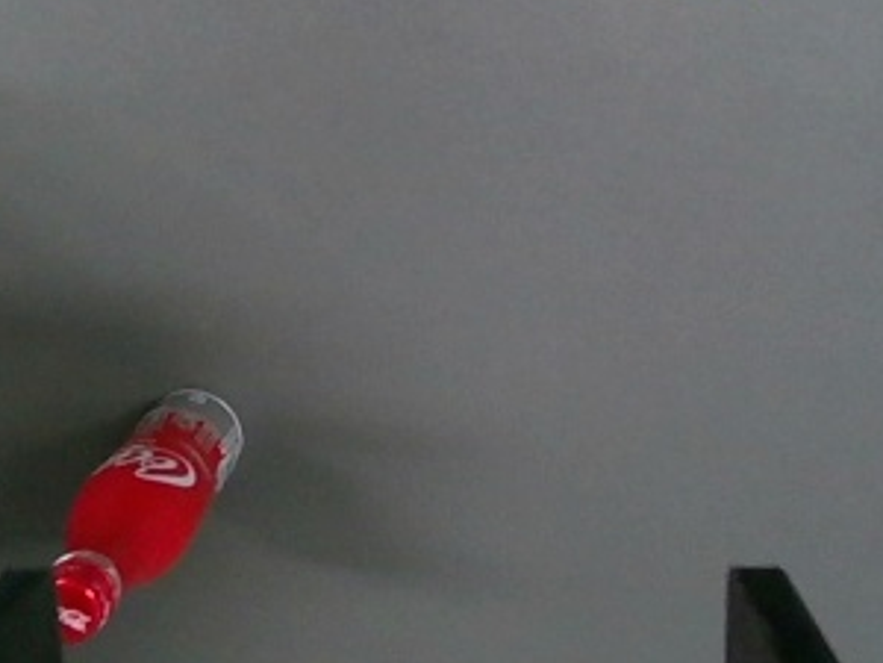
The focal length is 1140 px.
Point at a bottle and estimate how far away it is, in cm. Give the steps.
Location: (139, 508)
Opposite edges: (92, 475), (180, 553)
Size in pixels = √((180 − 92)² + (553 − 475)²) = 118 px
Actual size ≈ 5.0 cm
Distance = focal length × actual size / size in pixels = 1140 × 5.0 / 118 = 48.3 cm
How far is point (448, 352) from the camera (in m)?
0.594
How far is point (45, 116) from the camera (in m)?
0.578
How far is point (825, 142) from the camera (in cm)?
57.8
